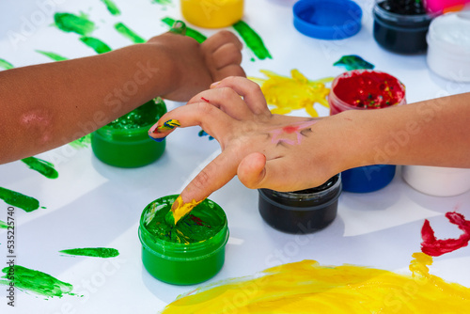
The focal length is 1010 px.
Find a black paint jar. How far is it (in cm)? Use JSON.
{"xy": [301, 207], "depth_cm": 53.2}
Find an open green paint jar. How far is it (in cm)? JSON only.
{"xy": [183, 242], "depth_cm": 51.1}
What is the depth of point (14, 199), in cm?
55.6
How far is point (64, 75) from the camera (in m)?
0.55
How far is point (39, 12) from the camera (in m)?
0.70
